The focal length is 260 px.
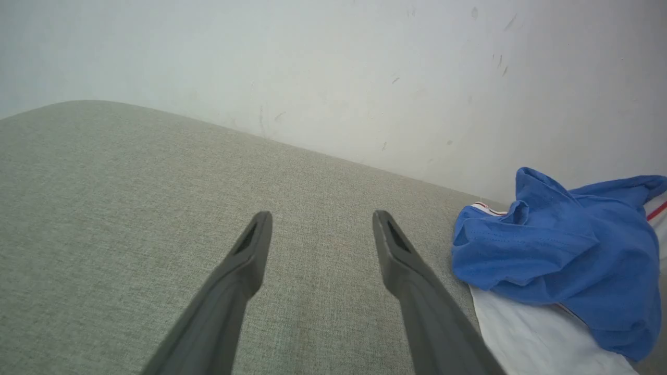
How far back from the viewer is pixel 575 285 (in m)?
0.204

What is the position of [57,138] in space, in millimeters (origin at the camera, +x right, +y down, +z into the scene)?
(-304, -46, 272)

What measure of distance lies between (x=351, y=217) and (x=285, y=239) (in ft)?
0.261

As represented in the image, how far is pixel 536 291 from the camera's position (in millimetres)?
215

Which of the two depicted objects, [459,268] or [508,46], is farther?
[508,46]

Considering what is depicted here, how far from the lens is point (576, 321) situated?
22.5cm

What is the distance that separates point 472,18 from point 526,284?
16.31 inches

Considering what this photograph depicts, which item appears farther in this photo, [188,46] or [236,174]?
[188,46]

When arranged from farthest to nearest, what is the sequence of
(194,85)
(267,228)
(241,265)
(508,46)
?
(194,85) → (508,46) → (267,228) → (241,265)

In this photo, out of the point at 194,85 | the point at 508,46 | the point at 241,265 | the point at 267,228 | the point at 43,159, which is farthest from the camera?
the point at 194,85

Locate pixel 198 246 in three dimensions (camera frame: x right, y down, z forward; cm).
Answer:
(-10.1, 5.1, 19.5)

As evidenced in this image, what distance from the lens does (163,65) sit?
0.491 metres

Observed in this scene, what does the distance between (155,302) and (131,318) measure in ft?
0.047

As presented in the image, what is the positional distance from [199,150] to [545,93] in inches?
23.23

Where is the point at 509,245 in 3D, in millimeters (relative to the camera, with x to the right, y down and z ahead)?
(151, 56, 216)

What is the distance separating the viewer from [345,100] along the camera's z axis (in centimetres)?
50.2

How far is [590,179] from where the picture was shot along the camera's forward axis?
1.785ft

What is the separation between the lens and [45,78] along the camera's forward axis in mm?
513

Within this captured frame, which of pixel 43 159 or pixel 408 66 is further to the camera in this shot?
pixel 408 66

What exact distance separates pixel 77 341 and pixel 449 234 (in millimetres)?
320

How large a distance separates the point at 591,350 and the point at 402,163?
409 mm

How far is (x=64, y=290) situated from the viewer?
5.82 inches

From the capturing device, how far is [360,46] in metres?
0.451
